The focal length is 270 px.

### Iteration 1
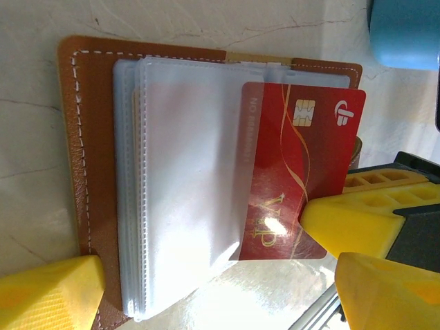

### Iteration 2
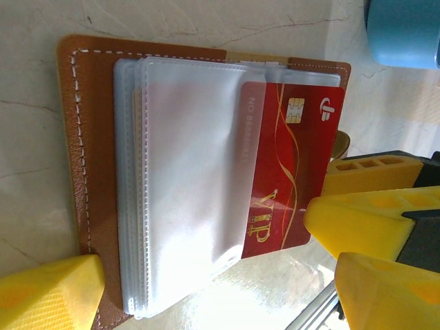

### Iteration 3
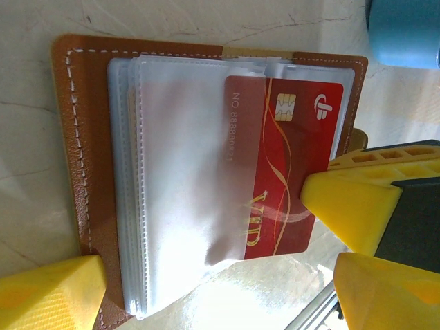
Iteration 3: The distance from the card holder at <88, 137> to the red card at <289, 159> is 8 cm.
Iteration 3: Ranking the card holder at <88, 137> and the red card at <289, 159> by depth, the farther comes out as the red card.
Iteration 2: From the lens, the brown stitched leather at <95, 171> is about 8 cm away.
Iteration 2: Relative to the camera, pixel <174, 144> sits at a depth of 9 cm.
